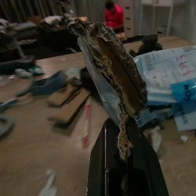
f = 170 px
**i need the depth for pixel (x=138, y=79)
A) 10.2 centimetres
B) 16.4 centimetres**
A

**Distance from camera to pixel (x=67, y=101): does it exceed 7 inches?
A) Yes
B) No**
A

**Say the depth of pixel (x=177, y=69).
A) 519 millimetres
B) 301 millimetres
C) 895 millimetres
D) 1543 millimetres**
B

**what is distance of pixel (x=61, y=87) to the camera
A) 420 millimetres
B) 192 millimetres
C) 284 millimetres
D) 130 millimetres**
A

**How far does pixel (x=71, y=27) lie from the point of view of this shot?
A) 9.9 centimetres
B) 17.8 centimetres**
A

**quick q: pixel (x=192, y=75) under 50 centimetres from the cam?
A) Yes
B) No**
A

